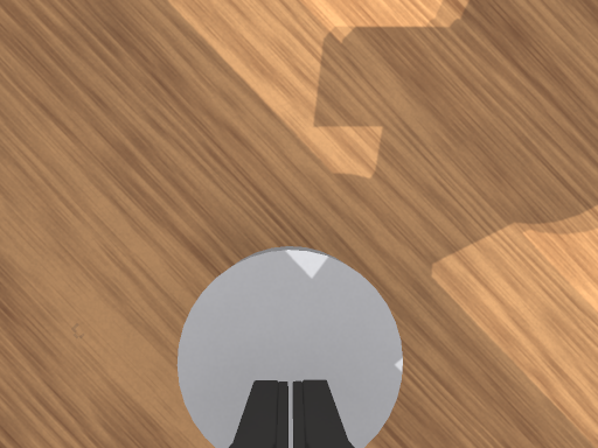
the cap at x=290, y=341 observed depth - 10.4 centimetres
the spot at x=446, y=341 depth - 12.6 centimetres
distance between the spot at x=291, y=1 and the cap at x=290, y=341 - 8.1 centimetres
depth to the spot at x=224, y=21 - 12.6 centimetres
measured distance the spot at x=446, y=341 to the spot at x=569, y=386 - 3.2 centimetres
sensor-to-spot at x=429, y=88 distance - 12.7 centimetres
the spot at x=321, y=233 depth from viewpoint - 12.6 centimetres
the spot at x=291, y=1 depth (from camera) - 12.6 centimetres
